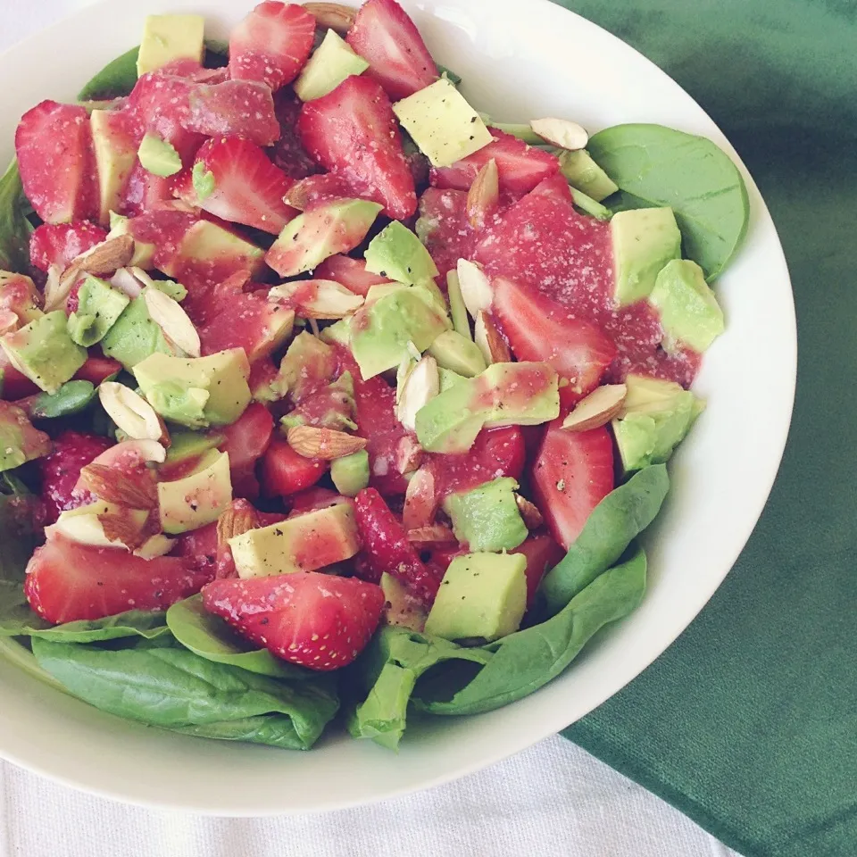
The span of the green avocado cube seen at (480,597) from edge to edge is 20 millimetres.
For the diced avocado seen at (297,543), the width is 12 millimetres.
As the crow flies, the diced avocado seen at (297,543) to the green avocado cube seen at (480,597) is 42 millimetres.
